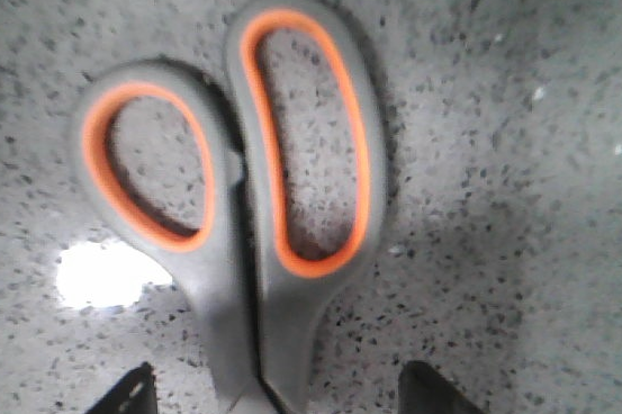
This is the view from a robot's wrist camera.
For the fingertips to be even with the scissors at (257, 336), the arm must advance 3.1 centimeters.
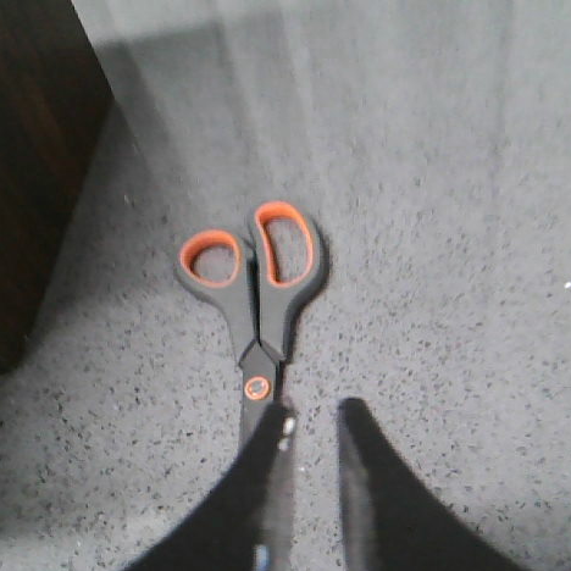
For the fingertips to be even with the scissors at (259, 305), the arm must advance 16.8 centimeters.
